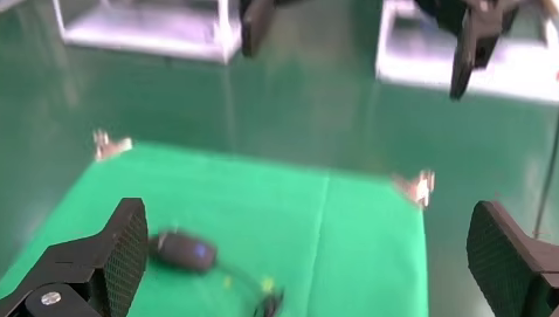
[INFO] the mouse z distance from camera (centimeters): 66
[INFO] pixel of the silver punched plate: silver punched plate not visible
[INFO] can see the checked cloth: no
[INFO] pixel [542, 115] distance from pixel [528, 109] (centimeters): 6
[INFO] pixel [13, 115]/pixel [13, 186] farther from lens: pixel [13, 115]
